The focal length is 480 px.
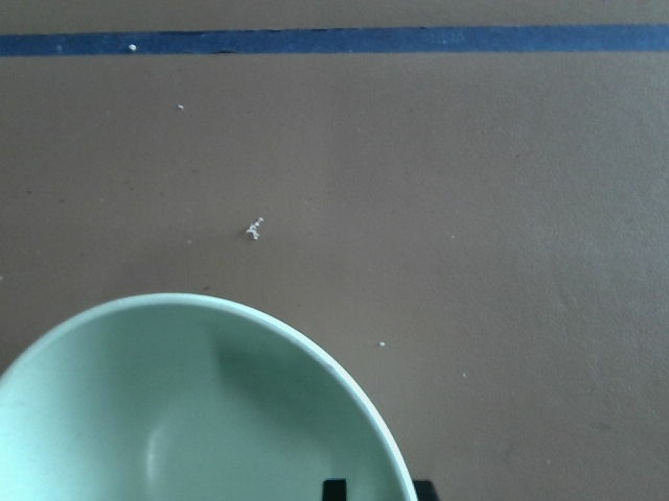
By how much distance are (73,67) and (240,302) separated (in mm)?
125

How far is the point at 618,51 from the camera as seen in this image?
172 millimetres

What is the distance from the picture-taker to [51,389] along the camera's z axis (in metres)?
0.147

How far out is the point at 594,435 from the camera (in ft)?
0.537

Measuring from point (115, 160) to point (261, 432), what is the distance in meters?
0.124

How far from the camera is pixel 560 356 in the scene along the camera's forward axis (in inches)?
6.58

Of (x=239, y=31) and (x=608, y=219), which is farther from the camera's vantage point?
(x=239, y=31)

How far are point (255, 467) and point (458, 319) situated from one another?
0.089 m

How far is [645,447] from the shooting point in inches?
6.34

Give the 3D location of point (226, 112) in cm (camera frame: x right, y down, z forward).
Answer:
(-4.4, -5.5, 19.3)

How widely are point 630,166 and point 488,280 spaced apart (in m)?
0.063

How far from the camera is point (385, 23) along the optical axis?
186 millimetres

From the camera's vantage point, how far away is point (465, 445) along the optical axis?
0.170 metres

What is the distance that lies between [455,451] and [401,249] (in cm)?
7.4

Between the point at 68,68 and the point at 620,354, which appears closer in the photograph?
the point at 620,354

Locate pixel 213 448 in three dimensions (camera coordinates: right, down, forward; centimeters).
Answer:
(-4.4, 7.2, 17.4)

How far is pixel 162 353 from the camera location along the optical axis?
0.514 feet

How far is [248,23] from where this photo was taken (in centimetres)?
19.4

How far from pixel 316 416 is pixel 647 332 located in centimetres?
11.7

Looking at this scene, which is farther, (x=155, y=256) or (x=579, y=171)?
(x=155, y=256)

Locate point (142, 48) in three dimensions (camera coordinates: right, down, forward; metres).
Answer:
(-0.080, -0.084, 0.201)
